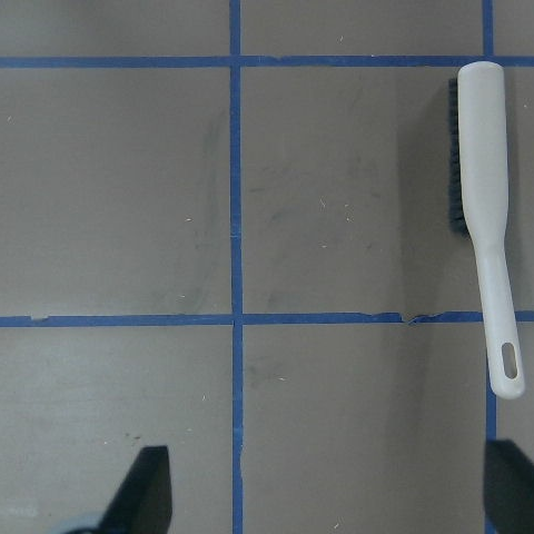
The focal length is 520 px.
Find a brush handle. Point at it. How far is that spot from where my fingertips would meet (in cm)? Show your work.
Where the fingertips would meet: at (323, 454), depth ≈ 16.0 cm
Brush handle: at (481, 82), depth ≈ 42.3 cm
Ahead = object depth - fingertip depth = 42.3 - 16.0 = 26.3 cm
Right of the fingertips ≈ 15.0 cm
Down from the fingertips ≈ -21.0 cm
Straight-line distance = √(ahead² + right² + down²) = √(26.3² + 15.0² + (-21.0)²) = 36.8 cm
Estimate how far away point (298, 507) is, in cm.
48.4
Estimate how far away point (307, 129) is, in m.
0.476
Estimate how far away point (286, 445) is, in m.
0.482
